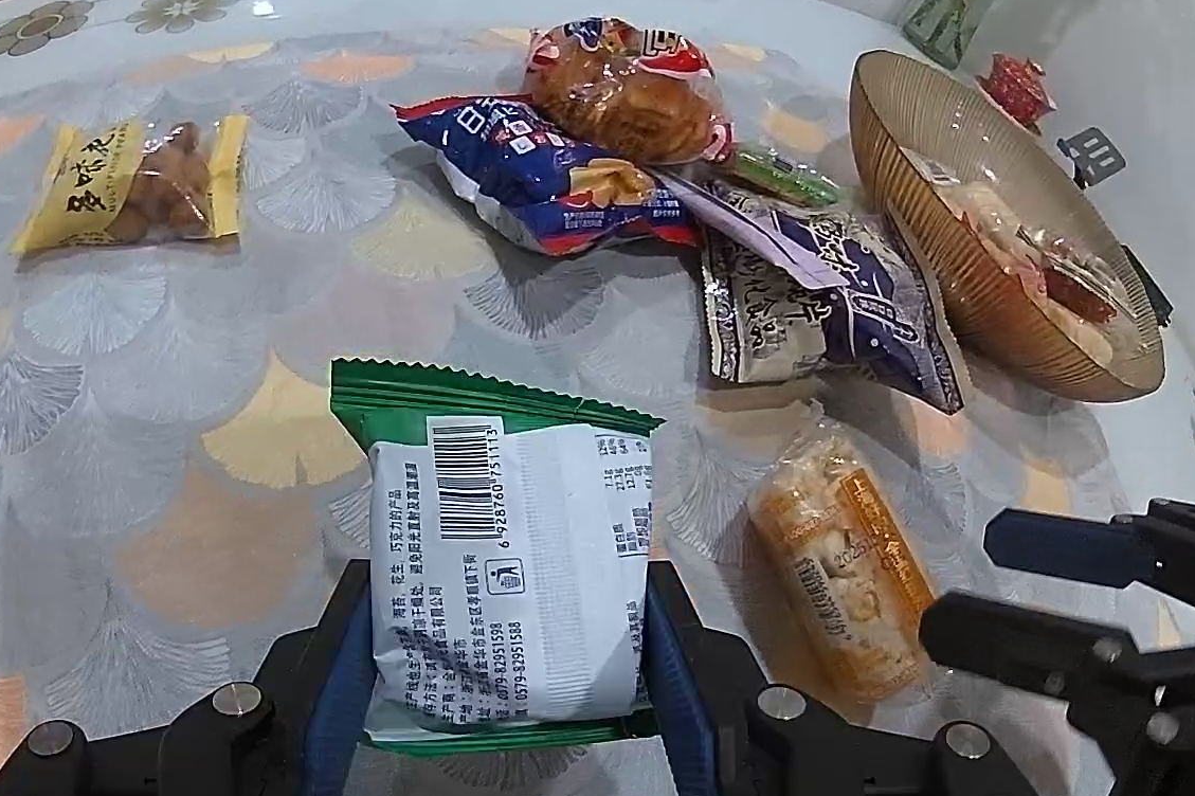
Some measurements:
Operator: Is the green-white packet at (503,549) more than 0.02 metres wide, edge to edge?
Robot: Yes
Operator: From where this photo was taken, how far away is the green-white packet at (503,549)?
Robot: 11.0 centimetres
